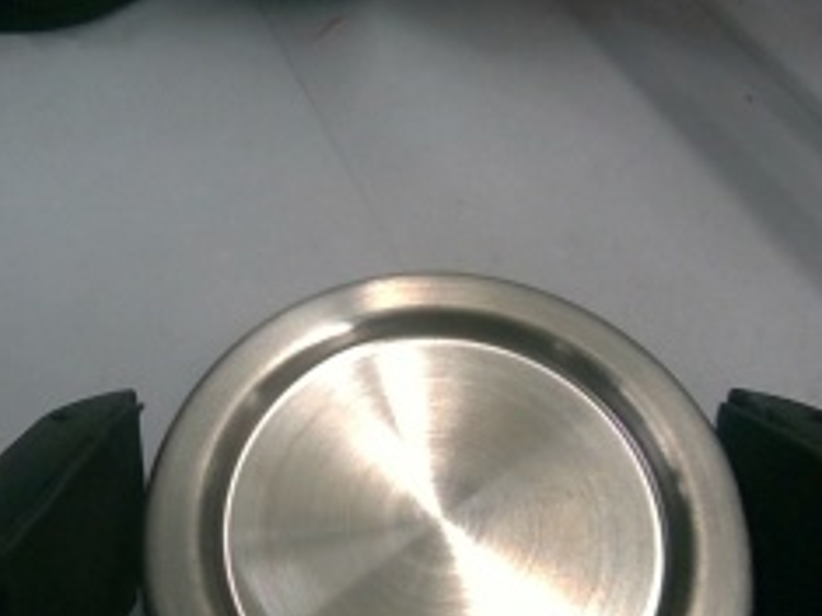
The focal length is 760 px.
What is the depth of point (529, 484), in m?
0.081
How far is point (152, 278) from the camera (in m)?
0.132
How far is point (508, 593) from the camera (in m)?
0.075
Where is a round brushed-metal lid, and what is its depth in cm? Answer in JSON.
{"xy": [449, 589], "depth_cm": 7.5}
